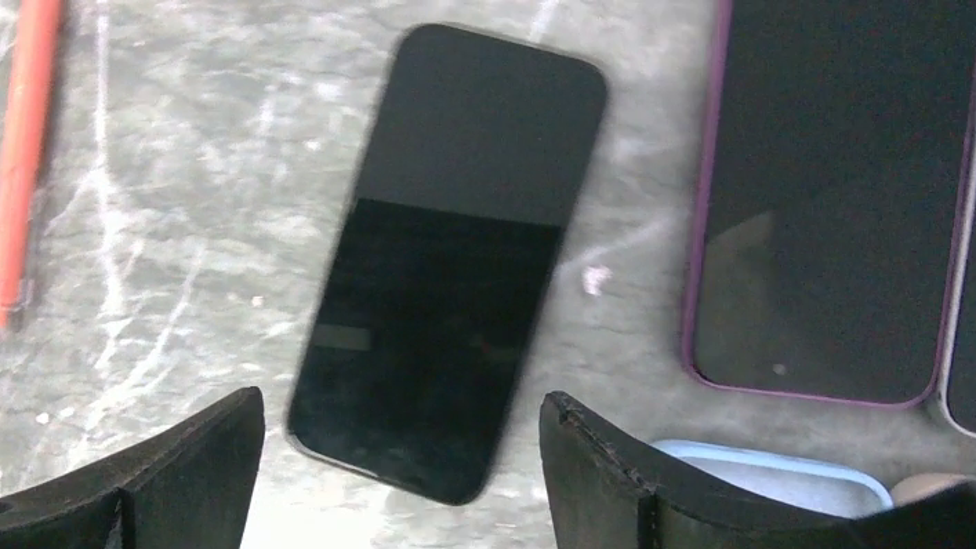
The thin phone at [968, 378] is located 16.4 cm from the end effector's fingertips.
